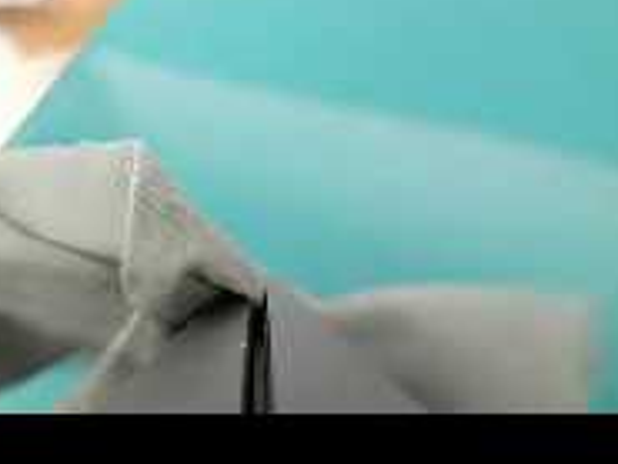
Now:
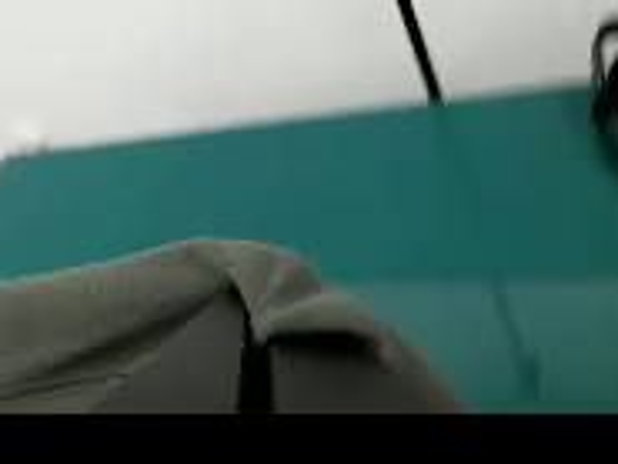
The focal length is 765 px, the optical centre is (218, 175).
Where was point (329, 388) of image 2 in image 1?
on the gripper
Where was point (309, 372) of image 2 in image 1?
on the gripper
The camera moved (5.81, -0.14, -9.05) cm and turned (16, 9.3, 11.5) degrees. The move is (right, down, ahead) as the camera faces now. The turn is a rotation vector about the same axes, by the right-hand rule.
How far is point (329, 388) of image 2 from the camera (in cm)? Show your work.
In image 1: it moves with the camera, so can't triangulate
Estimated depth ~ 11.4 cm
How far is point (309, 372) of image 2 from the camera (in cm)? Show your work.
In image 1: it moves with the camera, so can't triangulate
Estimated depth ~ 12.2 cm
